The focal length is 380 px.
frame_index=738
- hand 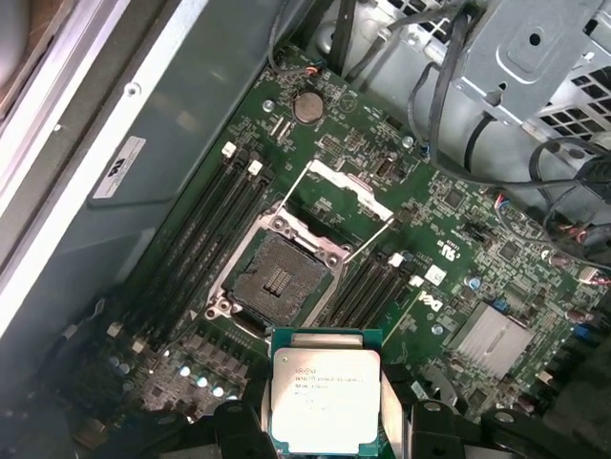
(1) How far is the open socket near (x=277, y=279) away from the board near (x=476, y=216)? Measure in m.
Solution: 0.155 meters
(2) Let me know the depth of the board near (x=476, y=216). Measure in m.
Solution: 0.279 meters
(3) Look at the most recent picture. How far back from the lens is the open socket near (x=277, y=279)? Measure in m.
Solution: 0.277 meters
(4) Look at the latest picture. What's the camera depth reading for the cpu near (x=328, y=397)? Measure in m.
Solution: 0.146 meters
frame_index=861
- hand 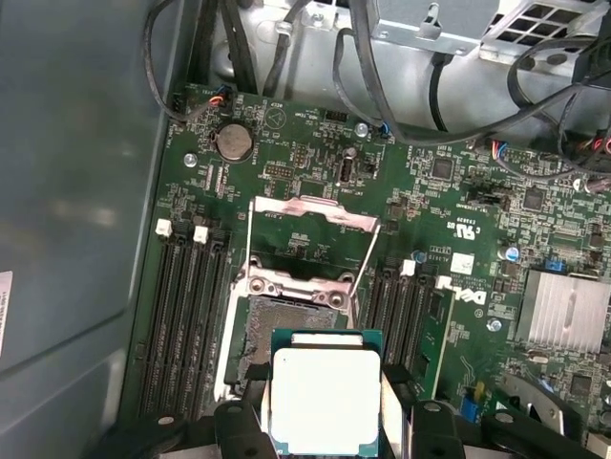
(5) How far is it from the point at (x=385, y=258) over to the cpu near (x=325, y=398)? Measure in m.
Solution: 0.102 meters
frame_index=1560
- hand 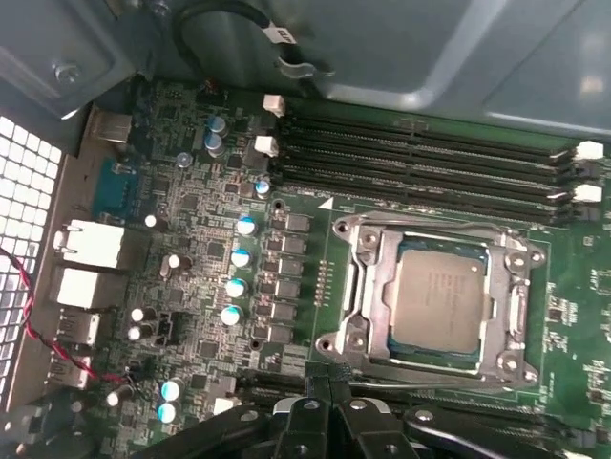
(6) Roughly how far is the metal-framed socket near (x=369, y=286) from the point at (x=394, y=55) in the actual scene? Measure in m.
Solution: 0.101 meters
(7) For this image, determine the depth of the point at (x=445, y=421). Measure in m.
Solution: 0.104 meters
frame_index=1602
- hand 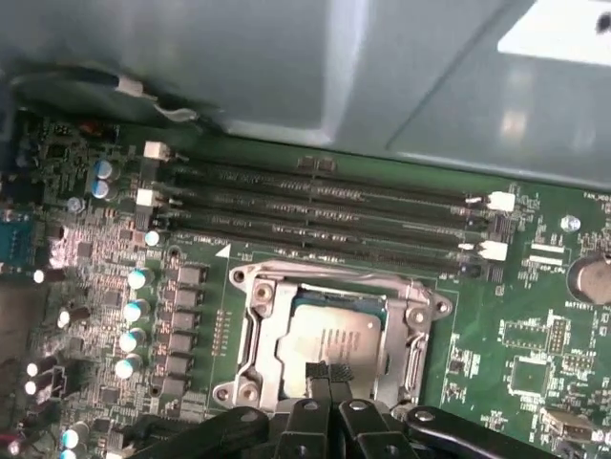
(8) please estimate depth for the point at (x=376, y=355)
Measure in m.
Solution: 0.169 meters
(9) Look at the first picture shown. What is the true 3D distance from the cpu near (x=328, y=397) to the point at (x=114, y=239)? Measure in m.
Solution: 0.145 meters
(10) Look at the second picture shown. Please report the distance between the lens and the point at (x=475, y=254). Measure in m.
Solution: 0.228 meters
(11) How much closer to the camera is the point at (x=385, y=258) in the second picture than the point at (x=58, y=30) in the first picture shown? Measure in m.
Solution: 0.048 meters
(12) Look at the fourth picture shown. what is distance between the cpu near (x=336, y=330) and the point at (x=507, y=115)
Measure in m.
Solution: 0.108 meters
